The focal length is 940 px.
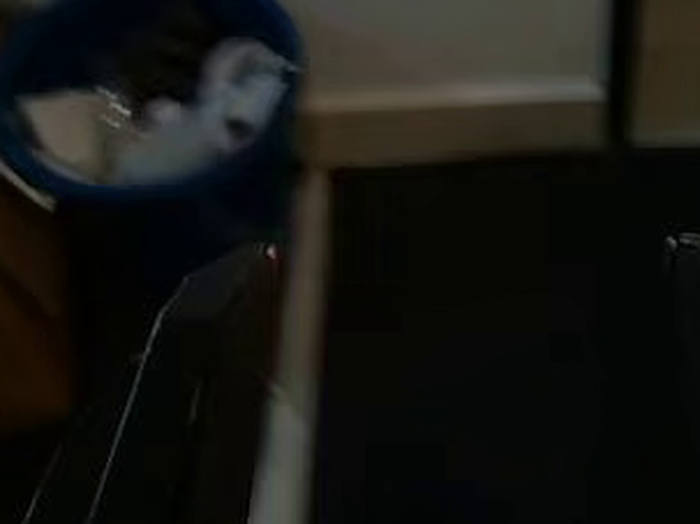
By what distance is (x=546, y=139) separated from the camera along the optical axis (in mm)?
1016

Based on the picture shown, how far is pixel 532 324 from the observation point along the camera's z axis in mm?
902

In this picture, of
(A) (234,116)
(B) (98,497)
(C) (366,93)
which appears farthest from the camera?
(C) (366,93)

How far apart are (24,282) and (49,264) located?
1.64 inches

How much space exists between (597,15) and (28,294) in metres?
0.592

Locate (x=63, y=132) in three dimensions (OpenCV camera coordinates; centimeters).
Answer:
(-26.5, -12.1, 86.9)

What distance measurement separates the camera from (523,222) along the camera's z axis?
97.3 centimetres

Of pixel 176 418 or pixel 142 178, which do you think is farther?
pixel 142 178

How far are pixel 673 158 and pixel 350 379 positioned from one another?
42.0cm

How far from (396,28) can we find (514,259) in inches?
10.39

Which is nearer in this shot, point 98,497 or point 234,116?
point 98,497

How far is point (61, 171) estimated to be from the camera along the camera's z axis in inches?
33.09

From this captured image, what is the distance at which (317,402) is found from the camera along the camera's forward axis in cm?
89.9

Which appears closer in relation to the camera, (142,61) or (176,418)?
(176,418)

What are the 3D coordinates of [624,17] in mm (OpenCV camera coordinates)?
(271, -242, 889)

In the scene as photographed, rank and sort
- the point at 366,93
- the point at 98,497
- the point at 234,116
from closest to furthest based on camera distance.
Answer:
the point at 98,497
the point at 234,116
the point at 366,93

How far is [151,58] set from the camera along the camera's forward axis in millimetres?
870

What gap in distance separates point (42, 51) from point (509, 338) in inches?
20.26

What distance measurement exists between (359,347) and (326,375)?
41 mm

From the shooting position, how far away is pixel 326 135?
1036 mm

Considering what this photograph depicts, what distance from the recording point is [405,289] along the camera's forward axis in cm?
95.2

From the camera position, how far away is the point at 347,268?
3.217ft

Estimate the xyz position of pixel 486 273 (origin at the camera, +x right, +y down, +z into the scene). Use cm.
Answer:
(13.7, 1.0, 94.5)
